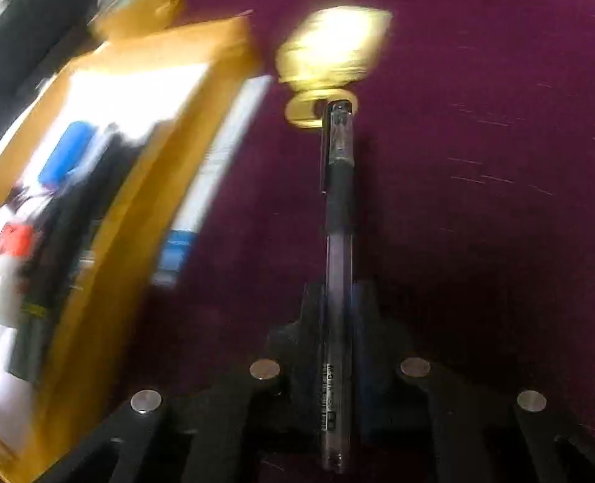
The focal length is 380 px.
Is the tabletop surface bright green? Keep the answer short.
No, it's dark purple.
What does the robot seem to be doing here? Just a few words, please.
Picking up or placing a pen
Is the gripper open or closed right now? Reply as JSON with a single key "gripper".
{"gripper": "closed"}
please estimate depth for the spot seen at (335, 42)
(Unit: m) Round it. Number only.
0.22
